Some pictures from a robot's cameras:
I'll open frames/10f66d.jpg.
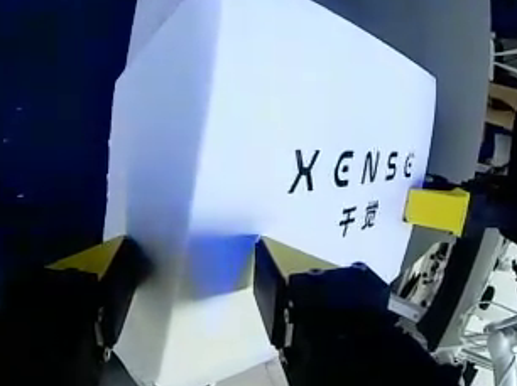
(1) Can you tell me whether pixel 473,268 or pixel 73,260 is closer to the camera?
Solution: Pixel 73,260.
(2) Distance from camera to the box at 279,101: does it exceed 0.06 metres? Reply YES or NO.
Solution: YES.
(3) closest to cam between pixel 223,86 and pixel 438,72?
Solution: Pixel 223,86.
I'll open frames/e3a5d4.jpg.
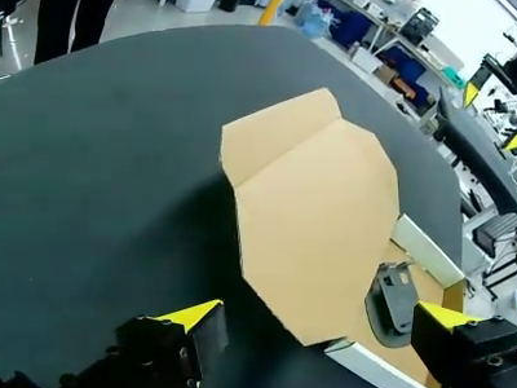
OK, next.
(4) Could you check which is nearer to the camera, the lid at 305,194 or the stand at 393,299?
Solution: The lid.
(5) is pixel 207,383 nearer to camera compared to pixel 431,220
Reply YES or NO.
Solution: YES.
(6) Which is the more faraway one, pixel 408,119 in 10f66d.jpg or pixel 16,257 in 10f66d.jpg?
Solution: Pixel 408,119 in 10f66d.jpg.
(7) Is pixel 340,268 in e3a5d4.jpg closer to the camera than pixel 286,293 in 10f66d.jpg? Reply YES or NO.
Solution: NO.
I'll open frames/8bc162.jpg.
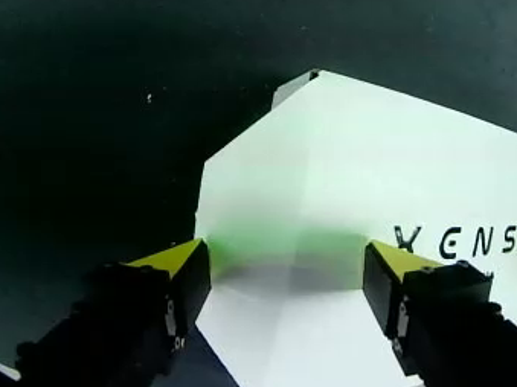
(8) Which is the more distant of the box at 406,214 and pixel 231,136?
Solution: Pixel 231,136.
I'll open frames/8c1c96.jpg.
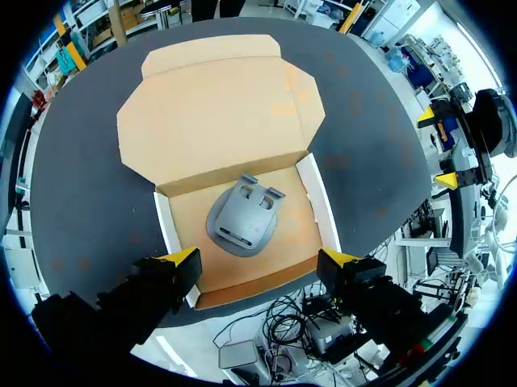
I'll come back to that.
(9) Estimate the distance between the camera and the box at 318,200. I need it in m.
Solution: About 0.21 metres.
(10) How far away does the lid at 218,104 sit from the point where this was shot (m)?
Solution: About 0.17 metres.
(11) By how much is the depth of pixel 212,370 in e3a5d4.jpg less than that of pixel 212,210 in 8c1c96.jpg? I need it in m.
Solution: 0.04 metres.
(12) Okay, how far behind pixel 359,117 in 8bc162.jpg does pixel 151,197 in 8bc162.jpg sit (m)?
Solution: About 0.03 metres.
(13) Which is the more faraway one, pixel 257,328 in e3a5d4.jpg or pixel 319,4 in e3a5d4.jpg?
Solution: Pixel 319,4 in e3a5d4.jpg.
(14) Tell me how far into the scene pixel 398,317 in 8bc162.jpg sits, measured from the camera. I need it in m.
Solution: About 0.08 metres.
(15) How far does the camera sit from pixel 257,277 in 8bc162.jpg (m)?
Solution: About 0.11 metres.
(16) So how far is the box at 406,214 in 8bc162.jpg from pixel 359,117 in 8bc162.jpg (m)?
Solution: About 0.04 metres.
